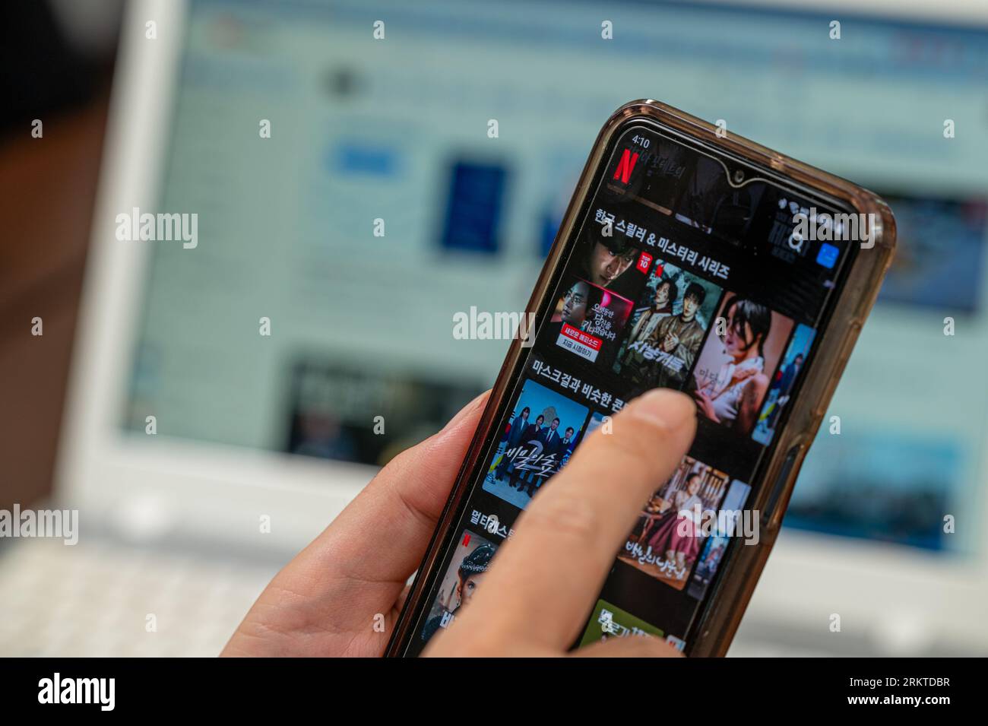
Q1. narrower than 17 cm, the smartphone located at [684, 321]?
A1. Yes

